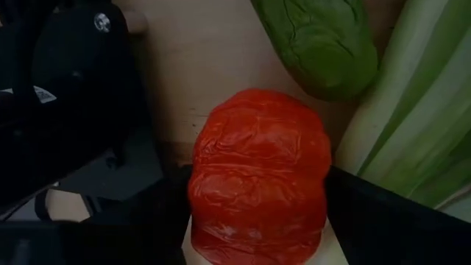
What's the distance between the gripper's fingertips and the red pepper, in centimeters? Format: JSON
=> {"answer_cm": 3.0}
